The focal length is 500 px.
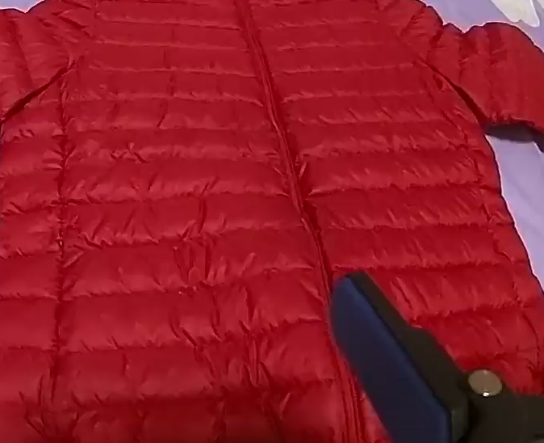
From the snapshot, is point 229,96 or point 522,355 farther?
point 229,96

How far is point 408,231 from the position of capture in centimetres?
30.1

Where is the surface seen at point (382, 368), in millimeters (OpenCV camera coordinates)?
(24, 30, 96)

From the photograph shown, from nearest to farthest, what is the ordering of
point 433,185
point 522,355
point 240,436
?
point 240,436 < point 522,355 < point 433,185

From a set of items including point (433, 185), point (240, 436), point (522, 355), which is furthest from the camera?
point (433, 185)

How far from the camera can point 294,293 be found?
266mm

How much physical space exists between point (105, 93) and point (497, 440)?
0.322 meters

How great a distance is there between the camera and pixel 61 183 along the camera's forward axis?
284 millimetres

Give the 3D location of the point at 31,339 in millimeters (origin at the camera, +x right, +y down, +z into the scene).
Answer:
(-119, 65, 230)

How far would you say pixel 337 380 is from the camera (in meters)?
0.238

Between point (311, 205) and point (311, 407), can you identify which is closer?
point (311, 407)

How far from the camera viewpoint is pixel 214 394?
23.1 cm

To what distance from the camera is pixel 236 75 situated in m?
0.360

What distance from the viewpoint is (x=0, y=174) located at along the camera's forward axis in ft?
0.917

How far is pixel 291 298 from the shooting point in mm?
264

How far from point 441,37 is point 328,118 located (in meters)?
0.174

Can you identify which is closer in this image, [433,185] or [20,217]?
[20,217]

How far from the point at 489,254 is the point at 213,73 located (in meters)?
0.236

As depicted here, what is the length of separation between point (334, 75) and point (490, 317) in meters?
0.216

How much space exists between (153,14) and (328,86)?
160 mm

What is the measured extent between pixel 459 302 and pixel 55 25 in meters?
0.351

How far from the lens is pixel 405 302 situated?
27.1 centimetres

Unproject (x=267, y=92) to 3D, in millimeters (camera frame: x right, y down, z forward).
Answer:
(-2, -93, 354)
